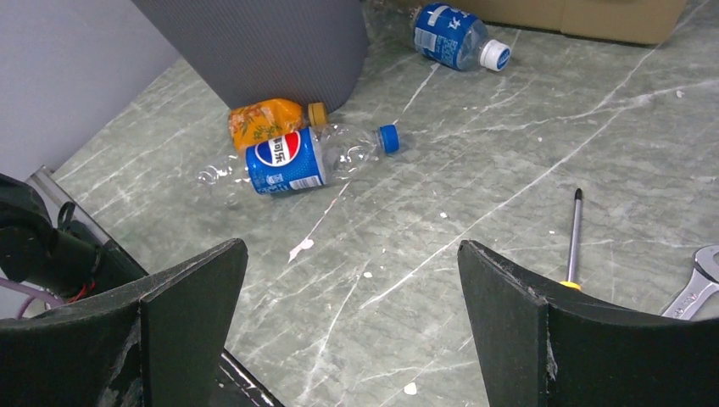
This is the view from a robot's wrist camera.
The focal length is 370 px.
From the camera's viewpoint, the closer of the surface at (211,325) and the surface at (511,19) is the surface at (211,325).
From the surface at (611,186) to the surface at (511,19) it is 261 millimetres.
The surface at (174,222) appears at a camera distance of 470 millimetres.
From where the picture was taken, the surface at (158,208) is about 492 millimetres away.
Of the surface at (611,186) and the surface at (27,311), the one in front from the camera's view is the surface at (611,186).
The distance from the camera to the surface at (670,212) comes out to 307 millimetres.
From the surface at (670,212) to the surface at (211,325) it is 362 millimetres.
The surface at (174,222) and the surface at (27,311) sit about 209 millimetres from each other.
